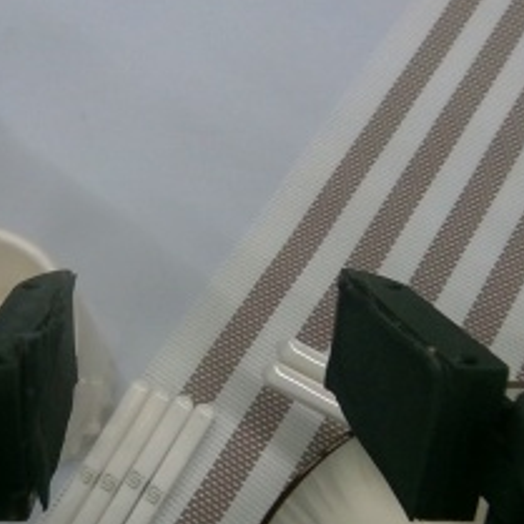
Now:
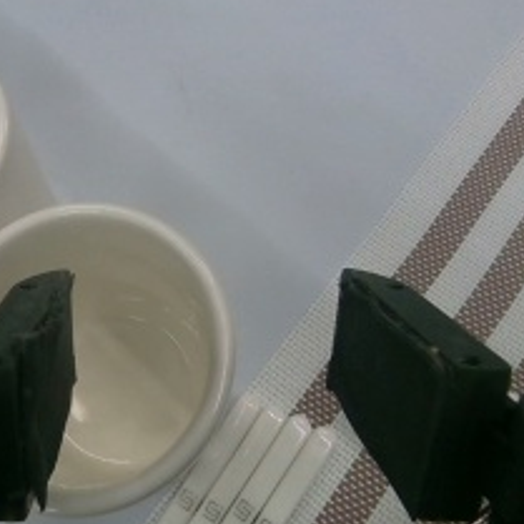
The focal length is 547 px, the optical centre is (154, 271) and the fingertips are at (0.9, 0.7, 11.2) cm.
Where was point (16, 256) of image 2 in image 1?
out of view
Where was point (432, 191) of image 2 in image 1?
[306, 186]
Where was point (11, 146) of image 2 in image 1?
out of view
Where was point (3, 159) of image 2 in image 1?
out of view
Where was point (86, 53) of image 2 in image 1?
out of view
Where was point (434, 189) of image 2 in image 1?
[308, 184]
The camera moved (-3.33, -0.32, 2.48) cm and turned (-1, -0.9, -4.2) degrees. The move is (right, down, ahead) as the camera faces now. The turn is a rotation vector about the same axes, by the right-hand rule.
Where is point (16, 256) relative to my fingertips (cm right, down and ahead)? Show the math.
Match in image 1: out of view, so can't triangulate
Depth by eye ≈ 12.2 cm
Right of the camera = (x - centre x) × depth / focal length = (16 - 154) × 12.2 / 547 = -3.1 cm
Down from the camera = (y - centre y) × depth / focal length = (256 - 271) × 12.2 / 547 = -0.3 cm
Offset = (right, down, depth) - fingertips = (-3.1, -0.3, 12.2) - (0.9, 0.7, 11.2) = (-4.0, -1.0, 1.0) cm
Is that point where the fingertips would close? maybe
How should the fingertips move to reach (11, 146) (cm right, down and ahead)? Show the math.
Match in image 1: out of view, so can't triangulate
Depth by eye ≈ 12.9 cm
Right of the camera = (x - centre x) × depth / focal length = (11 - 154) × 12.9 / 547 = -3.4 cm
Down from the camera = (y - centre y) × depth / focal length = (146 - 271) × 12.9 / 547 = -2.9 cm
Offset = (right, down, depth) - fingertips = (-3.4, -2.9, 12.9) - (0.9, 0.7, 11.2) = (-4.3, -3.6, 1.7) cm
Is that point where the fingertips would close? no
